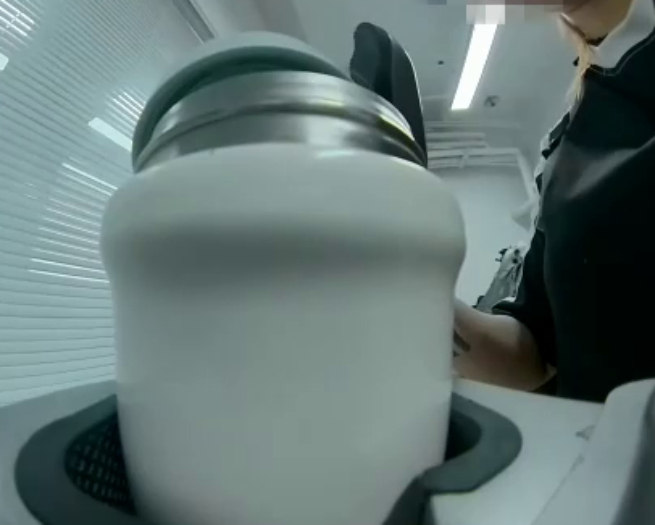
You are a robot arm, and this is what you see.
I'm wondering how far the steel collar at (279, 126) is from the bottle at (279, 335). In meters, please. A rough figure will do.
About 0.06m
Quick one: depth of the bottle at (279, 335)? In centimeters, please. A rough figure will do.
About 5cm
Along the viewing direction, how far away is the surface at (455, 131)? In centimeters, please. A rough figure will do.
About 287cm
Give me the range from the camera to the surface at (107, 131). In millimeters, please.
About 408mm
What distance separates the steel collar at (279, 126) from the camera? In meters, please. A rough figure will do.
About 0.07m
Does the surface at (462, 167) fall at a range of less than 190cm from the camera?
No
